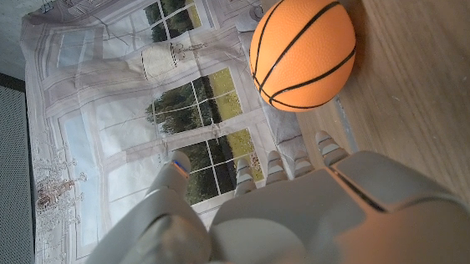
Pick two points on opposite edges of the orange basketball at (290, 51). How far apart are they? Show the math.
Real size ≈ 10.2 cm
Opposite edges: (250, 48), (353, 56)
Size in pixels = √((353 − 250)² + (56 − 48)²) = 103 px
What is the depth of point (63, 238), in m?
0.532
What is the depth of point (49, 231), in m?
0.546
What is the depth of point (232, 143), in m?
0.538
